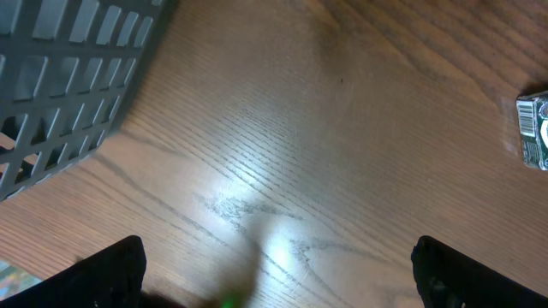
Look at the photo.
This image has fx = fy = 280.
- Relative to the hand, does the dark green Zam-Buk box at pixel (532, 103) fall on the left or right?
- right
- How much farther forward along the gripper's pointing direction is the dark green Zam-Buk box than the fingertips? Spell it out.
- sixteen centimetres
